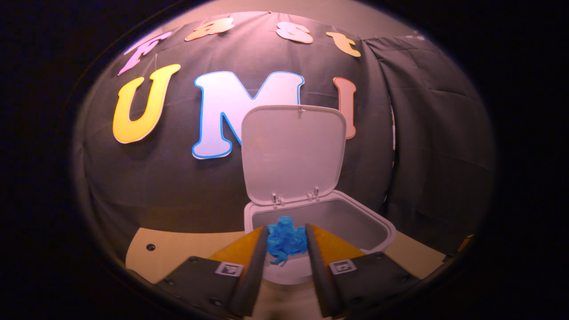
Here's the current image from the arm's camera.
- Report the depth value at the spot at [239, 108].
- 16.5 inches
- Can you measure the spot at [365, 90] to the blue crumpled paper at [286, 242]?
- 31.0 inches
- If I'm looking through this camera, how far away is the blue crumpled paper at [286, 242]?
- 4.4 inches
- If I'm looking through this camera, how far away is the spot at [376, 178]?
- 25.3 inches
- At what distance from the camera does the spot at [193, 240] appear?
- 16.7 inches
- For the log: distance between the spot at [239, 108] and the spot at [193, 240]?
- 24.3 inches
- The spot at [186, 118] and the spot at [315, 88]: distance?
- 20.0 inches
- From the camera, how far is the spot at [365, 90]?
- 21.7 inches
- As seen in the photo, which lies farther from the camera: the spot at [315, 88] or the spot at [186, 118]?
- the spot at [315, 88]
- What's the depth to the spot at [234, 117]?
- 16.6 inches
